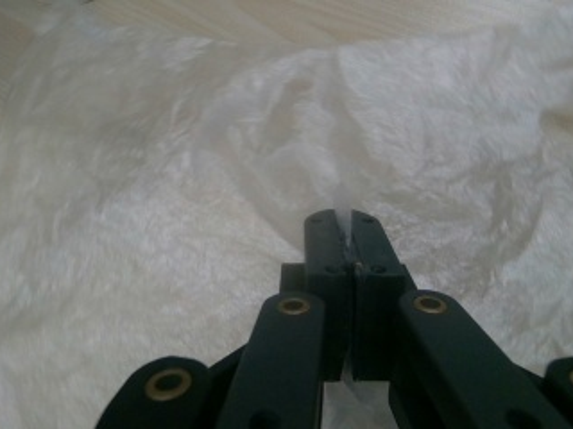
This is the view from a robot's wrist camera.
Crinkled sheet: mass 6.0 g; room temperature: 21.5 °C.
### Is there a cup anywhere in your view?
No, there isn't.

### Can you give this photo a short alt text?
Black robot gripper over crinkled translucent sheeting

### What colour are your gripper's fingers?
Black

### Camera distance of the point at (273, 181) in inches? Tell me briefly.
Close to 5.3 inches.

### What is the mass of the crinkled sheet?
6.0 g

